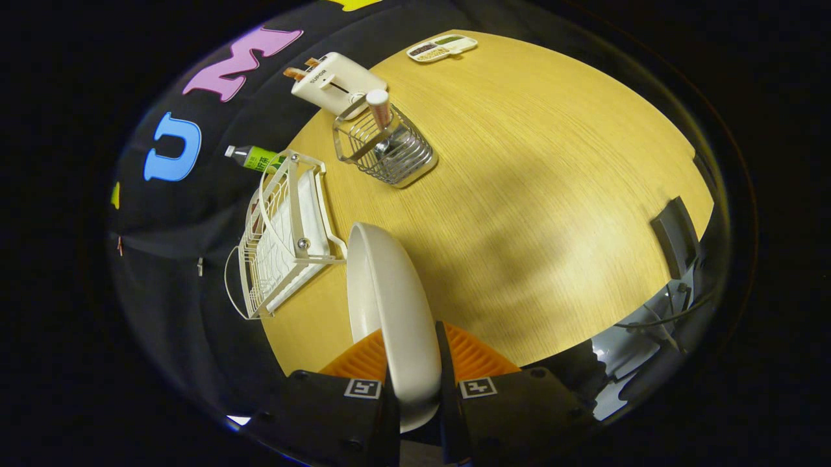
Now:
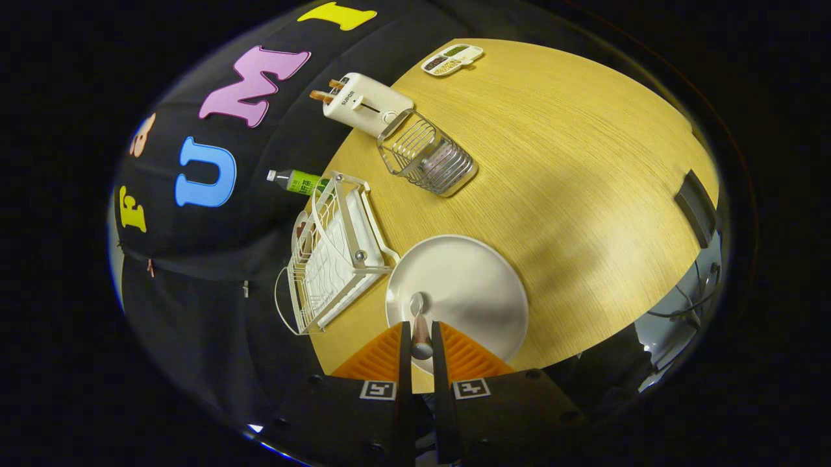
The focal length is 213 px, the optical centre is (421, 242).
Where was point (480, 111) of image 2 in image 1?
[453, 102]
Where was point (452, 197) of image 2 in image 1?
[405, 189]
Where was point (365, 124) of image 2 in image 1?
[331, 104]
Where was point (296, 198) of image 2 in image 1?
[253, 175]
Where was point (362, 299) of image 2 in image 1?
[308, 287]
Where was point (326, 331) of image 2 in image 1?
[275, 317]
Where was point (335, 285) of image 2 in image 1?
[281, 271]
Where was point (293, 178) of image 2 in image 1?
[250, 155]
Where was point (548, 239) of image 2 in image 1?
[501, 245]
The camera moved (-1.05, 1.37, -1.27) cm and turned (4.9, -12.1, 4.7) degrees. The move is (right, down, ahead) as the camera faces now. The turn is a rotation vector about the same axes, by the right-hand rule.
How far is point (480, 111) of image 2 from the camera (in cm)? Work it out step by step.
Same point in image 1: (453, 102)
Lens distortion: too large to triangulate
Depth ≈ 25.5 cm
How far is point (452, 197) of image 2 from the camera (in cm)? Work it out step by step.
Same point in image 1: (405, 189)
Lens distortion: too large to triangulate
Depth ≈ 26.8 cm
